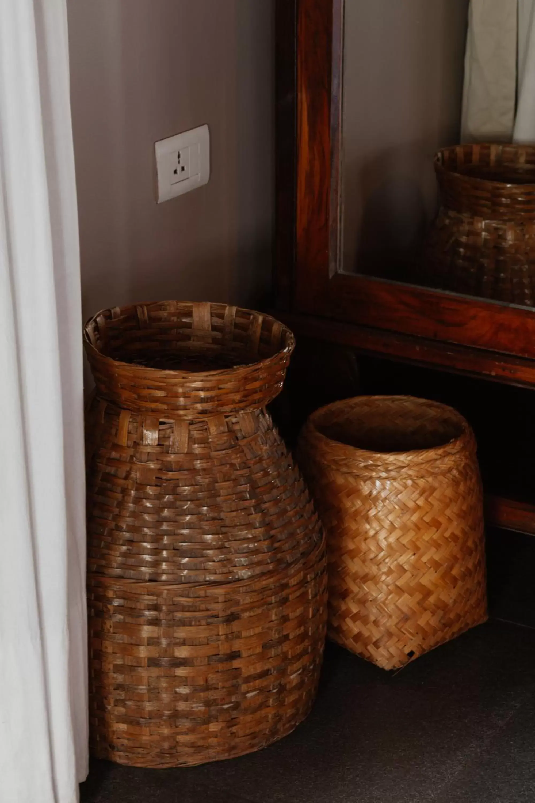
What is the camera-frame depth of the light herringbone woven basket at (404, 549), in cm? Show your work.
Edge pixels: (354, 397), (401, 668)
True size across the line of sight ~ 36.9 cm
Apparent size = sqrt((401 - 354)**2 + (668 - 397)**2) = 275 px
Focal length ~ 1950 px
Distance = focal length * true size / apparent size = 1950 * 36.9 / 275 = 261.7 cm
